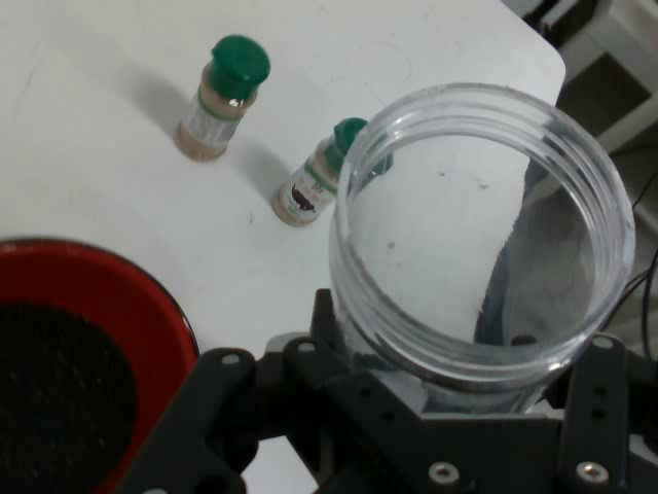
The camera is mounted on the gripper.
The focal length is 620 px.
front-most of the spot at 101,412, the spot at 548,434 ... the spot at 548,434
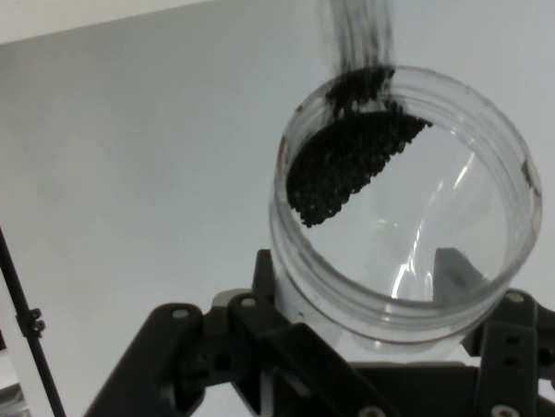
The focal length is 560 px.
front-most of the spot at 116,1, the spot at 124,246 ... the spot at 116,1
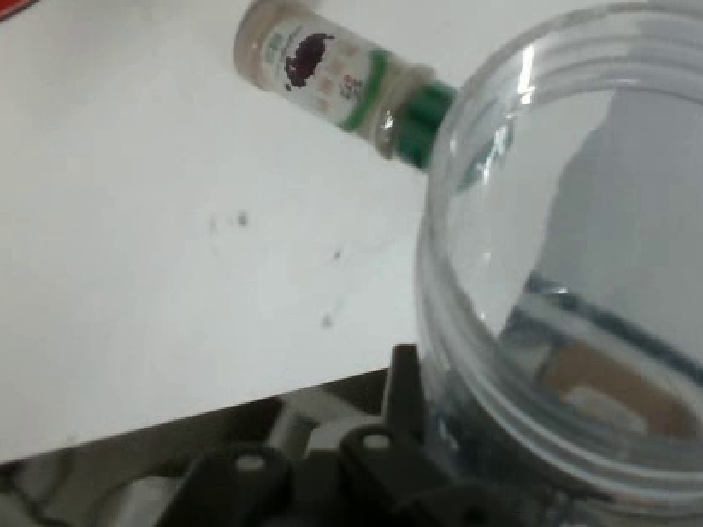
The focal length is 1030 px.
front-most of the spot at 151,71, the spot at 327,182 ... the spot at 151,71
